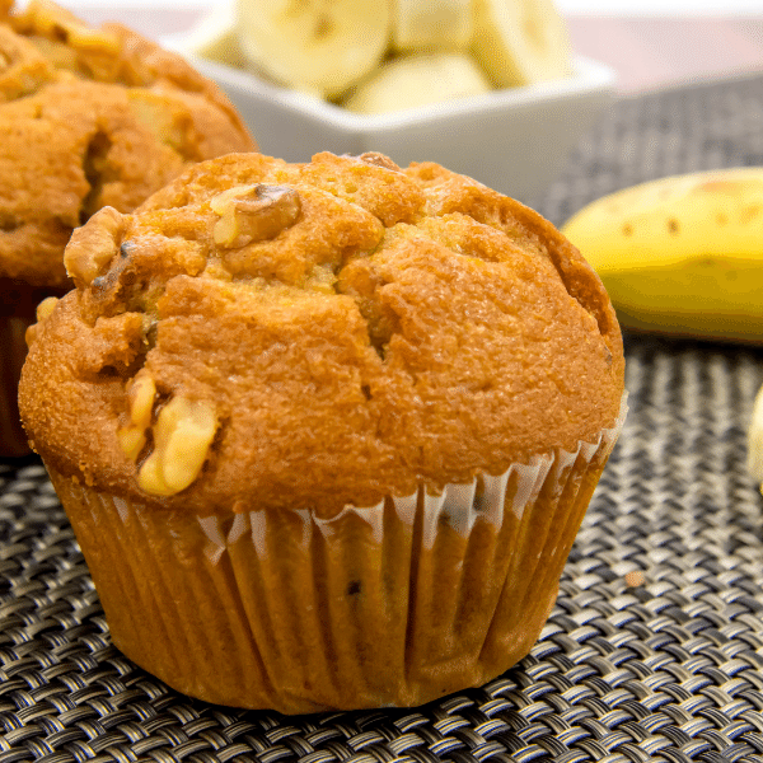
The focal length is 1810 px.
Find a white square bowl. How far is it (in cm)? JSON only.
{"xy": [435, 130], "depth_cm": 35.4}
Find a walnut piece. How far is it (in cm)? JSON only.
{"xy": [178, 445], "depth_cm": 21.0}
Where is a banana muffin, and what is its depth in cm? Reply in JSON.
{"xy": [323, 425], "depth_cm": 21.2}
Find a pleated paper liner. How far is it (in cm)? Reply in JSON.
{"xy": [338, 588], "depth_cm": 22.4}
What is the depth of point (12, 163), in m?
0.27
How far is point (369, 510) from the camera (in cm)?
21.5
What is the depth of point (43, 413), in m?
0.23
